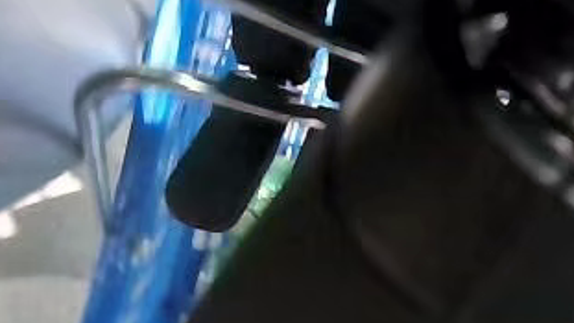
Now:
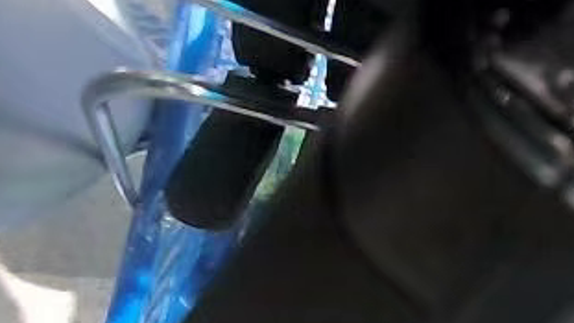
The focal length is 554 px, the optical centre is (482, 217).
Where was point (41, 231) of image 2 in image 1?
[66, 243]
